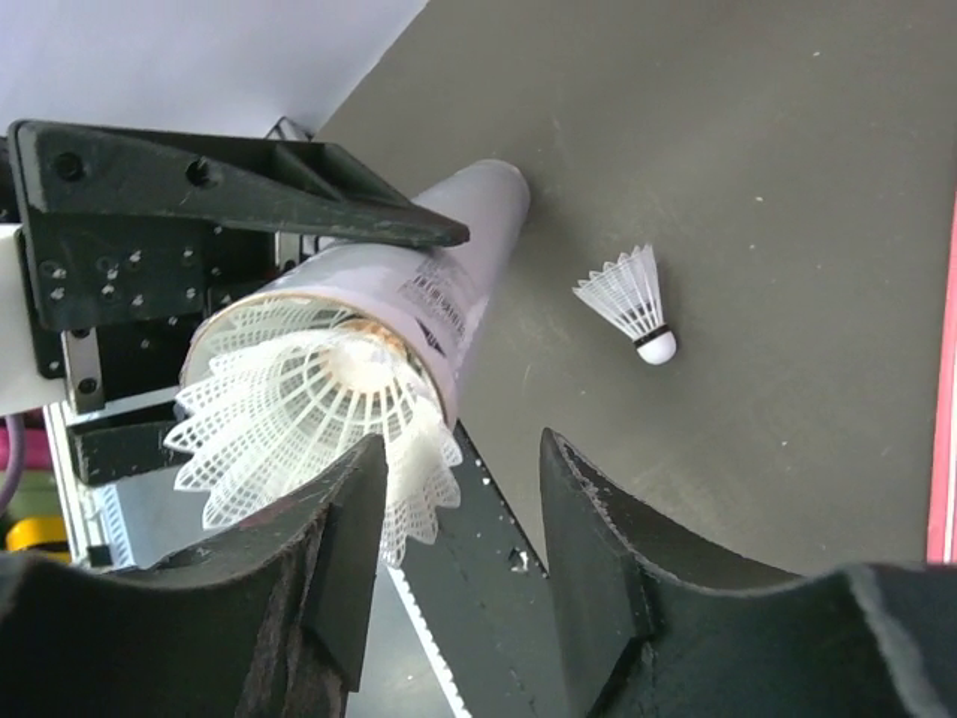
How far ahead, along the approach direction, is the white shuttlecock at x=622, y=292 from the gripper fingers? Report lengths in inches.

I'd say 8.4 in.

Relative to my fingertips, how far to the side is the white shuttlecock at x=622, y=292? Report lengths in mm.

About 103 mm right, I think.

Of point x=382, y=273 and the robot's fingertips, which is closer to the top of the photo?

Point x=382, y=273 is closer to the top edge than the robot's fingertips.

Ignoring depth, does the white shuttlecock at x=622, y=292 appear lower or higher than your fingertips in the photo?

The white shuttlecock at x=622, y=292 is higher in the photo.

